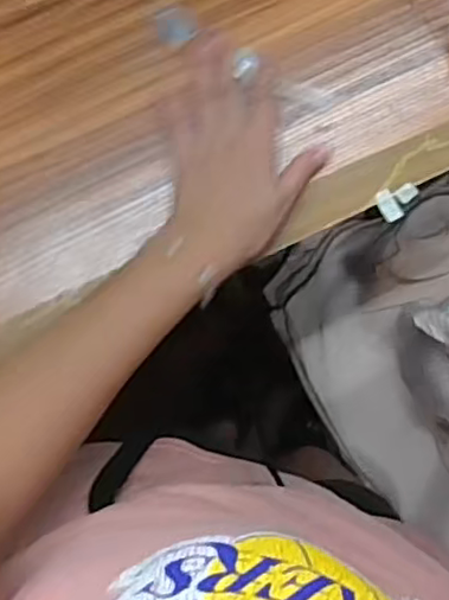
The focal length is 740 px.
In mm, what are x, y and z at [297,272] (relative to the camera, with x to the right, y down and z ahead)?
(100, -39, 981)

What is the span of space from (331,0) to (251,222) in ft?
0.610

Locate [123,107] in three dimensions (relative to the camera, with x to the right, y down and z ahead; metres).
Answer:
(-0.069, -0.136, 0.525)

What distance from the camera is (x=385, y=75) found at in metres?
0.530

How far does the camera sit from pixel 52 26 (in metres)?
0.545

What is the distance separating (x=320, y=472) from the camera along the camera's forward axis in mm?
853

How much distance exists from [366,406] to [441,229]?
240 mm

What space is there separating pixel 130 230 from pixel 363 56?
0.211 metres

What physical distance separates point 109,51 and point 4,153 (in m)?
0.102

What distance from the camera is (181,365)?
1.308 meters

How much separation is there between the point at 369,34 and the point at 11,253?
300mm

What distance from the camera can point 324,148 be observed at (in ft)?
1.695

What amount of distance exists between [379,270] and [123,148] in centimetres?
46.6

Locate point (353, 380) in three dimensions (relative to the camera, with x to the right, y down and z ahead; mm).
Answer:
(164, 98, 927)

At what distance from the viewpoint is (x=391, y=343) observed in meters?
0.910

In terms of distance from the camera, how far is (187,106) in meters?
0.507

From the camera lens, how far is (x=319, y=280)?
0.937 m

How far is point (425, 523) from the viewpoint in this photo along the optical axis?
90.9cm
